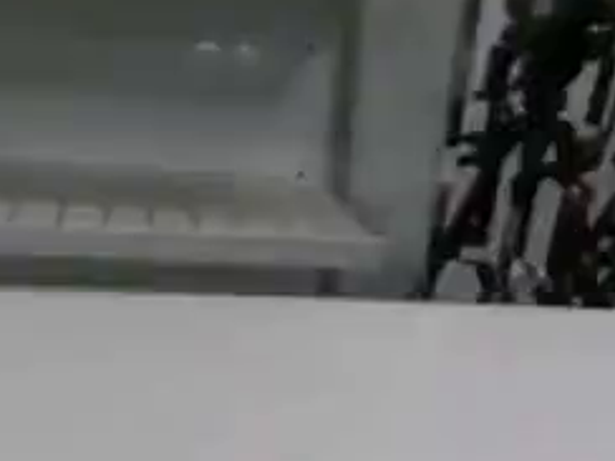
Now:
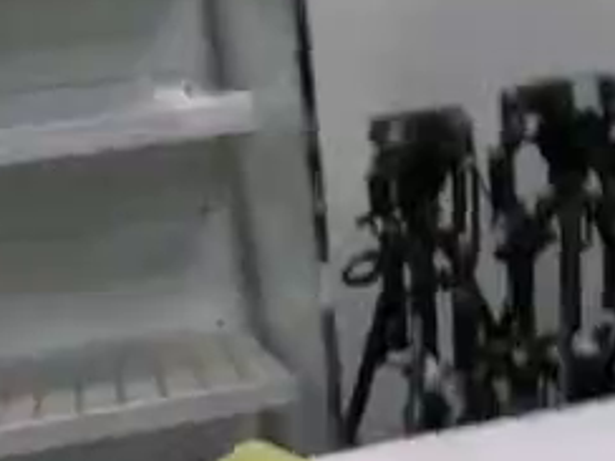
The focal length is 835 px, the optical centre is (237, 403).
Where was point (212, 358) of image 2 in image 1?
[288, 209]
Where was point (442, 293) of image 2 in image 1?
[549, 191]
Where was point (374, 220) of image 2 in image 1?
[490, 98]
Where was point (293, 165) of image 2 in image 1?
[442, 4]
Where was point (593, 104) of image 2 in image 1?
out of view
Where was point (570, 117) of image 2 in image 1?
out of view
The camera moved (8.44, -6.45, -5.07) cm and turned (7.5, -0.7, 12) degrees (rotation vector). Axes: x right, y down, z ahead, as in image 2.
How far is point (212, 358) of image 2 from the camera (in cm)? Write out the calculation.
Same point in image 1: (288, 209)
Lens distortion: small
Without the rotation = (288, 209) rotated by (-7.5, 0.7, -12) degrees = (268, 313)
Disparity in x = 268 - 212 = 56 px
Pixels from centre = 268 - 237 = 31 px
Depth = (focal length * move right - pixels from centre * move ahead) / disparity = (835 * 8.44 - 31 * (-5.07)) / 56 = (7047.4 - (-157.17)) / 56 = 7204.57 / 56 = 128.7 cm
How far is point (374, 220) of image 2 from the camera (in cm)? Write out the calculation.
Same point in image 1: (490, 98)
Lens distortion: small
Without the rotation = (490, 98) rotated by (-7.5, 0.7, -12) degrees = (435, 171)
Disparity in x = 435 - 374 = 61 px
Pixels from centre = 435 - 237 = 198 px
Depth = (focal length * move right - pixels from centre * move ahead) / disparity = (835 * 8.44 - 198 * (-5.07)) / 61 = (7047.4 - (-1003.86)) / 61 = 8051.26 / 61 = 132.0 cm
